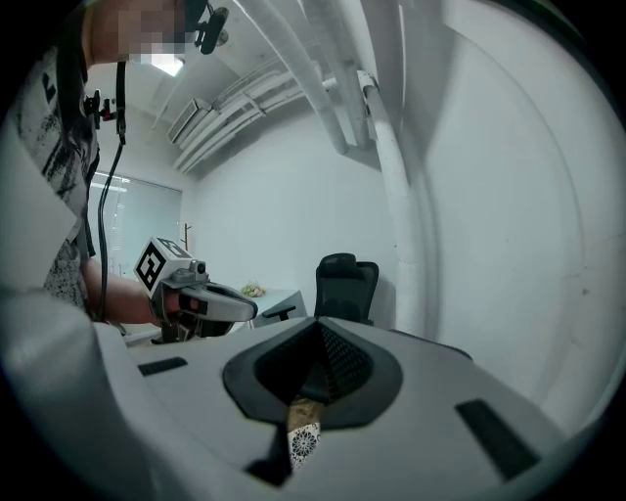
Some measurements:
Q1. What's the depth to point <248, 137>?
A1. Approx. 177.8 cm.

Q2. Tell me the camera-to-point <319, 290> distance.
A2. Approx. 117.3 cm.

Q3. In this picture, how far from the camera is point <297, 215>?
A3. Approx. 139.5 cm.

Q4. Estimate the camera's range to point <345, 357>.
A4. Approx. 6.8 cm.

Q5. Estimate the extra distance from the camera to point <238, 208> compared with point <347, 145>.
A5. Approx. 56.2 cm.

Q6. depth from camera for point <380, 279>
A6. Approx. 109.6 cm.

